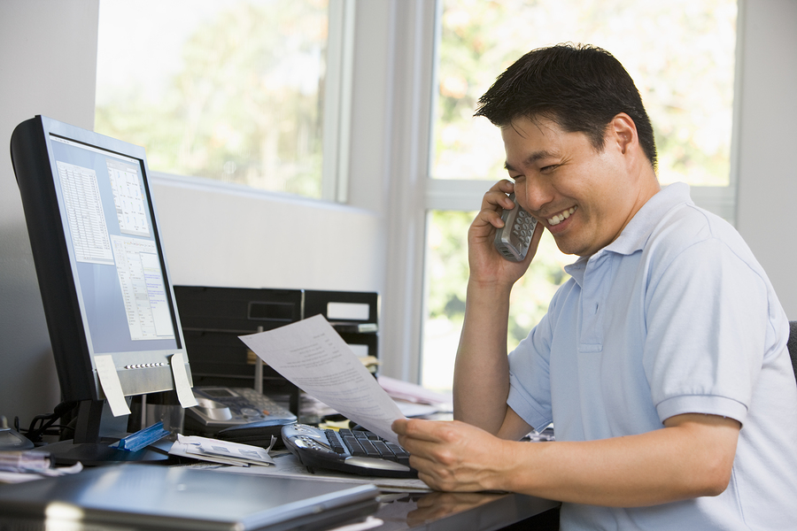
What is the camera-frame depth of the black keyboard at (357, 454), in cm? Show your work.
Edge pixels: (283, 443), (408, 458)
Real size across the view: about 16.2 cm
Apparent size = sqrt((408 - 283)^2 + (458 - 443)^2) = 126 px
Focal length: about 1870 px
Depth = focal length * real size / apparent size = 1870 * 16.2 / 126 = 240.4 cm
